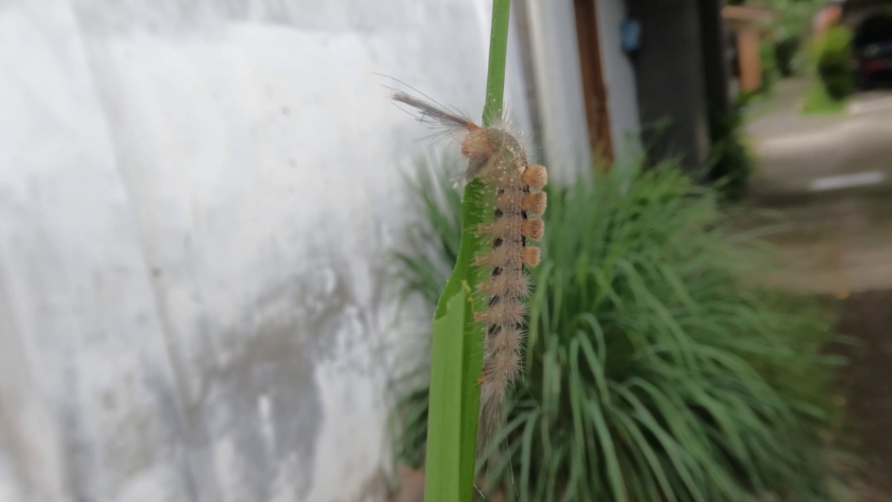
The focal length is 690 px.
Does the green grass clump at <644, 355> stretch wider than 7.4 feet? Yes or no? No
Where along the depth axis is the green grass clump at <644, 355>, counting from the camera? The green grass clump at <644, 355> sits 4.9 feet from the camera.
